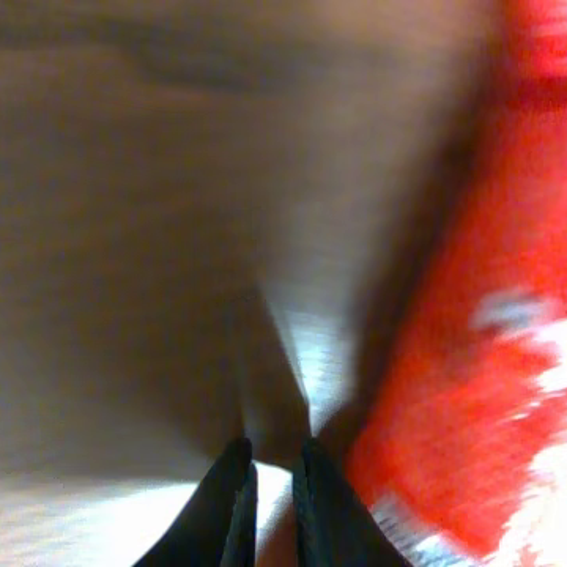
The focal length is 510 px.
the red packet fingertip range:
2 inches
